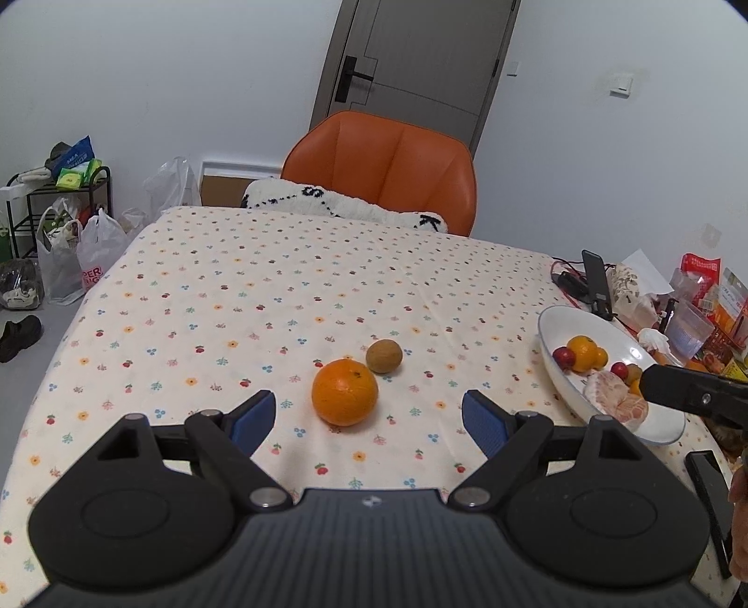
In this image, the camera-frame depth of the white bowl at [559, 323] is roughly 35 cm.
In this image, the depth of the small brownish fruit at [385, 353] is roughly 26 cm.
